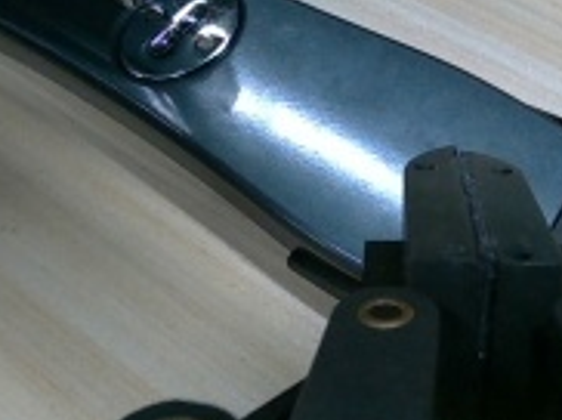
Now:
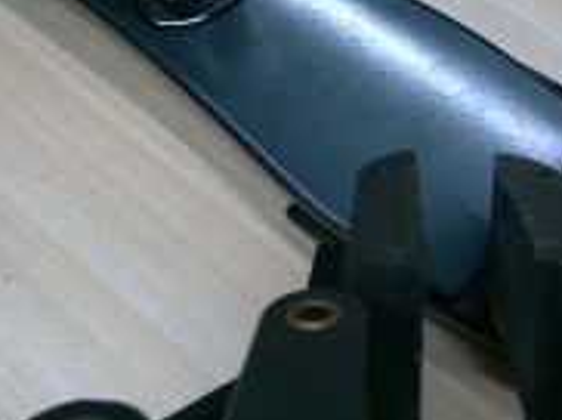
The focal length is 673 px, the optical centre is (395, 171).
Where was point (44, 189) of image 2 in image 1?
[16, 241]
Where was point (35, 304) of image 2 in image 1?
[4, 362]
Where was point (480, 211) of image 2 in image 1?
hidden
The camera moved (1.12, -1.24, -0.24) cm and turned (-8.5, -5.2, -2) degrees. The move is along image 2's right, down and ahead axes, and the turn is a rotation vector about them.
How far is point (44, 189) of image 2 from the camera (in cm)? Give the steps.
Match in image 1: (16, 241)
Lens distortion: small
With the camera's turn undone = (16, 241) rotated by (8.5, 5.2, 2) degrees = (93, 128)
Disparity in y = 128 - 189 = -61 px
Pixels from centre = 128 - 171 = -43 px
Depth = (focal length * move down - pixels from centre * move ahead) / disparity = (673 * (-1.24) - (-43) * (-0.24)) / (-61) = (-834.52 - 10.32) / (-61) = -844.84 / (-61) = 13.8 cm
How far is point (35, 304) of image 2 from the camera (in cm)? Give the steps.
Match in image 1: (4, 362)
Lens distortion: small
With the camera's turn undone = (4, 362) rotated by (8.5, 5.2, 2) degrees = (87, 240)
Disparity in y = 240 - 304 = -64 px
Pixels from centre = 240 - 171 = 69 px
Depth = (focal length * move down - pixels from centre * move ahead) / disparity = (673 * (-1.24) - 69 * (-0.24)) / (-64) = (-834.52 - (-16.56)) / (-64) = -817.96 / (-64) = 12.8 cm
